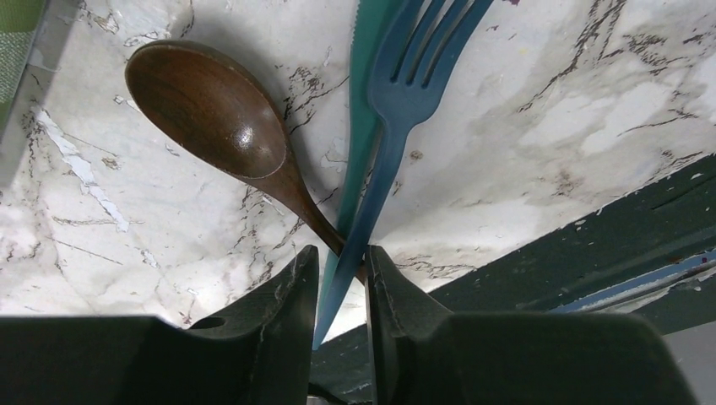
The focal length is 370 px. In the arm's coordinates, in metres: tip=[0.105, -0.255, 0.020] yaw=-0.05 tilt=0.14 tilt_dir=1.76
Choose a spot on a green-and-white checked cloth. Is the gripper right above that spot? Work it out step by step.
Green-and-white checked cloth: pixel (18, 34)
Where the gripper would land: (343, 252)
Gap right in the picture ≈ -0.072 m
Gap up in the picture ≈ 0.086 m
Picture right, in the arm's axes = (cos(yaw), sin(yaw)) = (cos(-0.05), sin(-0.05)) = (0.999, -0.050)
Picture up, in the arm's axes = (-sin(yaw), cos(yaw)) = (0.050, 0.999)
Move = gap right × picture right + gap up × picture up = -0.072 × (0.999, -0.050) + 0.086 × (0.050, 0.999) = (-0.068, 0.090) m
New position = tip + move = (0.105, -0.255) + (-0.068, 0.090) = (0.037, -0.165) m
Length of the move = √((-0.068)² + 0.090²) = 0.113 m
Lined up (within 0.02 m)? 0.113 ≥ 0.02, so no
